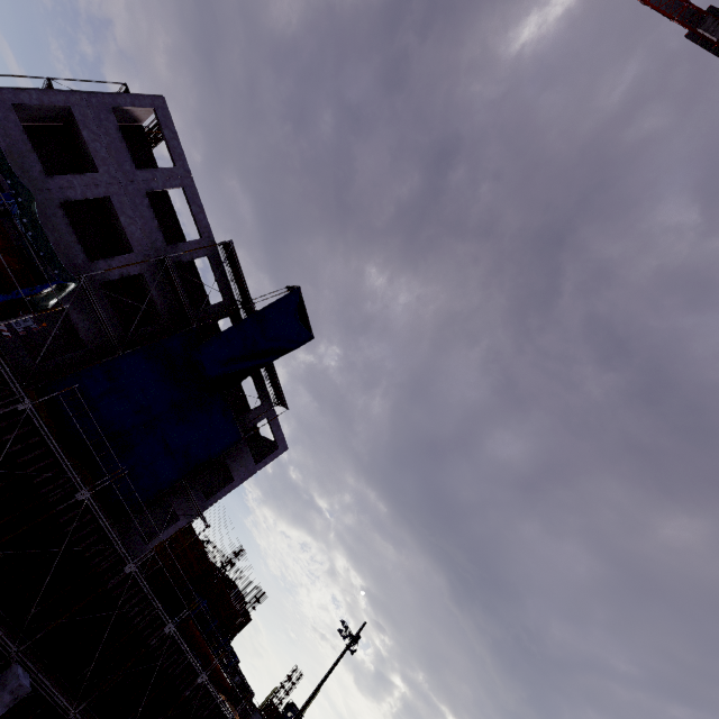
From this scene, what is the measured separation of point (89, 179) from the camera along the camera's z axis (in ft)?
58.9

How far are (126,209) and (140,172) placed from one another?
2.24 meters

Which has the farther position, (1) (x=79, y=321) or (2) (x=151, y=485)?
(2) (x=151, y=485)

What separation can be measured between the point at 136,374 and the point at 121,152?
38.3ft

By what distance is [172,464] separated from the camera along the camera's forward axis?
67.5 ft

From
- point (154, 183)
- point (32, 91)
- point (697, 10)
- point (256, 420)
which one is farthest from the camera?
point (697, 10)

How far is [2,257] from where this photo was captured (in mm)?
7527

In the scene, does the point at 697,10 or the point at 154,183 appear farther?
the point at 697,10

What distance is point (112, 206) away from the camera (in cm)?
1889

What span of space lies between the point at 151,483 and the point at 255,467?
26.0 ft

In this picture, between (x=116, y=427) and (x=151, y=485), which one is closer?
(x=116, y=427)

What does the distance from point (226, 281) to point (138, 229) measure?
18.1 ft

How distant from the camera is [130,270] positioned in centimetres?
1964

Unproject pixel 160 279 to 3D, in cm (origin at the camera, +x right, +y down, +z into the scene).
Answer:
(-1151, -464, 2075)

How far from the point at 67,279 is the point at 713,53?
76.8m

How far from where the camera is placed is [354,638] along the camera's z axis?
31.6 meters

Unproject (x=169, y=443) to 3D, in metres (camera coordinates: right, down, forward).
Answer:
(-10.78, 4.74, 20.34)

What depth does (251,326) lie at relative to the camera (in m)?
23.0

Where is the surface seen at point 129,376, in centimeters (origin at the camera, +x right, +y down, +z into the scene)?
(-1187, 90, 1858)

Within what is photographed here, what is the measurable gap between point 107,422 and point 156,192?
602 inches

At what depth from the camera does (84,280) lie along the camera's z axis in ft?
55.4

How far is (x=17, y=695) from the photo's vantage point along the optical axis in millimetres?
9430

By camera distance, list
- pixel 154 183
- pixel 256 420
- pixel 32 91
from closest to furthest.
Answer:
1. pixel 32 91
2. pixel 154 183
3. pixel 256 420
